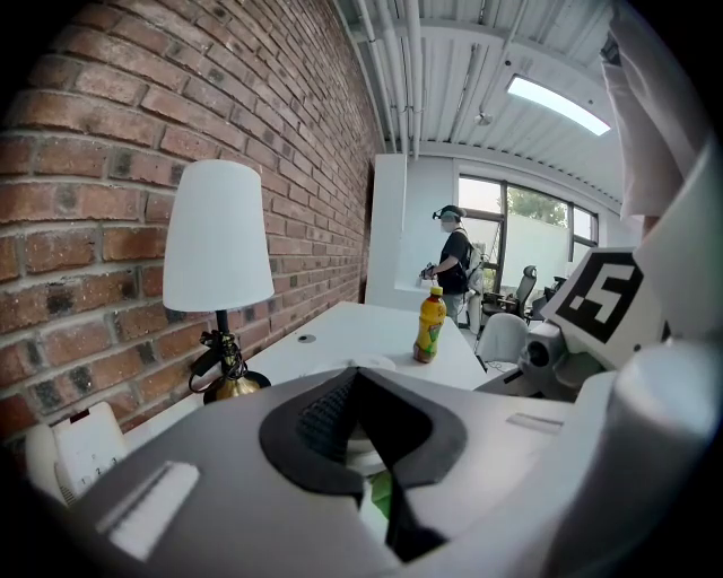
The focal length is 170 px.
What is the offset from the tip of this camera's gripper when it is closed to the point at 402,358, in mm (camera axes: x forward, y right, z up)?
(347, 121, -156)

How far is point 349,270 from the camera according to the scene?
1186mm

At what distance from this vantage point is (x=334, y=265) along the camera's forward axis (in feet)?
3.024

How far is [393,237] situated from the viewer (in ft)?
4.528

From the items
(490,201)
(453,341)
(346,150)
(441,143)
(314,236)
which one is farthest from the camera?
(490,201)

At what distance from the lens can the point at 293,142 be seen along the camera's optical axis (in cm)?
42.7

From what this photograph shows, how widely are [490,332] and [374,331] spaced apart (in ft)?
2.291

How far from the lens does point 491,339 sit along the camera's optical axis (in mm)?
782

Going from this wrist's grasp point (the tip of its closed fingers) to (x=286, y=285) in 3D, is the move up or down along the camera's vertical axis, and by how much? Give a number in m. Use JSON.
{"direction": "up", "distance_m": 0.055}

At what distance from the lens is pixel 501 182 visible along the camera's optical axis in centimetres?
244.2

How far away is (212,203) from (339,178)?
2.717ft

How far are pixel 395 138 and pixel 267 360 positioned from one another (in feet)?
10.044

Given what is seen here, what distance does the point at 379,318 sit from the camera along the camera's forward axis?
764 mm

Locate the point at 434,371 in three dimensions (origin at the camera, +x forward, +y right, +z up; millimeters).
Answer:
(397, 201, -227)

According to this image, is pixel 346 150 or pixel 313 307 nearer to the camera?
pixel 313 307

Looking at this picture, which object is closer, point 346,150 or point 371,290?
point 346,150

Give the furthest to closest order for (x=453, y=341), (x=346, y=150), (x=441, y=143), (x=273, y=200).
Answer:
(x=441, y=143)
(x=346, y=150)
(x=453, y=341)
(x=273, y=200)

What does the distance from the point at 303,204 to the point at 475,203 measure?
11.116 ft

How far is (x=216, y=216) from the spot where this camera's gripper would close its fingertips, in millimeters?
209

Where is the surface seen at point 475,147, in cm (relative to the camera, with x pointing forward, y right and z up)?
(209.0, 201.6, 238.5)

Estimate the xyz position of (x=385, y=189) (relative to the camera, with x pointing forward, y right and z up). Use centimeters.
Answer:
(132.1, 23.9, 82.2)

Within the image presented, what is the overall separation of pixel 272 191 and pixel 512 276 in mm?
3954

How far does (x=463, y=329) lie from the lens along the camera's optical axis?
2613 millimetres

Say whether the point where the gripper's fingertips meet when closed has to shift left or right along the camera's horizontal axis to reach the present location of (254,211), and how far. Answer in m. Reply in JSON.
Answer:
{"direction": "left", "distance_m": 0.138}

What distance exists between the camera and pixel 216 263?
0.487 feet

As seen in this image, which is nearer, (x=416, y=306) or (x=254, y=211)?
(x=254, y=211)

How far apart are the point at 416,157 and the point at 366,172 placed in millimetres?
1555
